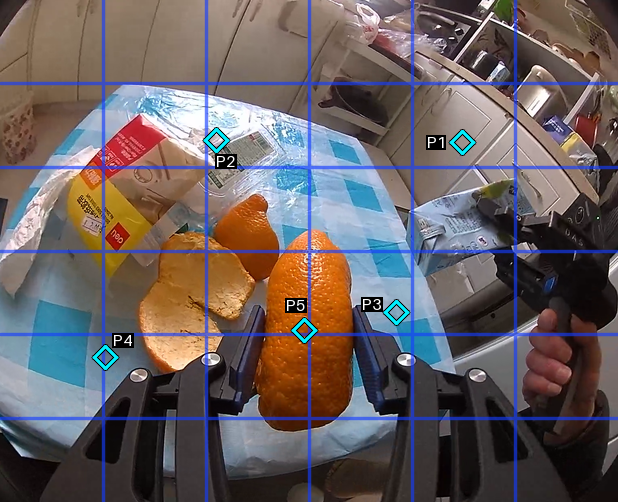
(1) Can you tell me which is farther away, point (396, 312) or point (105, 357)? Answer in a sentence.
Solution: I'd go with point (396, 312).
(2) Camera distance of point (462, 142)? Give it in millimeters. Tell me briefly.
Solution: 664 mm or so.
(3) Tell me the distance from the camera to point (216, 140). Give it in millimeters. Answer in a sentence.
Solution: Point (216, 140) sits about 185 mm away.
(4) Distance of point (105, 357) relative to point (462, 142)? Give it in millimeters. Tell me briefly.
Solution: Roughly 958 mm.
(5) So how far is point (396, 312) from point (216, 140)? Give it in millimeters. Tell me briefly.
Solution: Close to 246 mm.
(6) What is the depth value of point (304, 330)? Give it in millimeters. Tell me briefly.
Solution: Depth: 99 mm.
